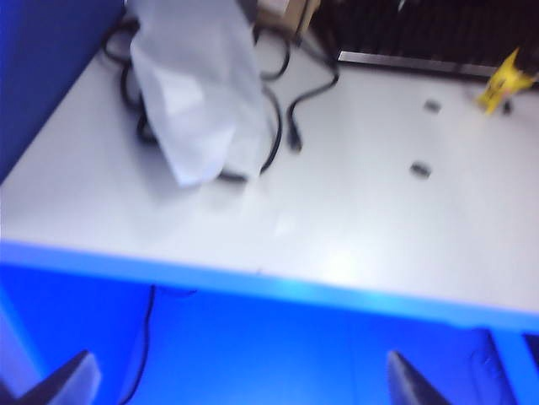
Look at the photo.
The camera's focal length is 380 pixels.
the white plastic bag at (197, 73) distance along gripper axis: 28 centimetres
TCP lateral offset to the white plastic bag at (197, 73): left by 6 centimetres
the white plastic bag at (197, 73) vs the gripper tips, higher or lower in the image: higher
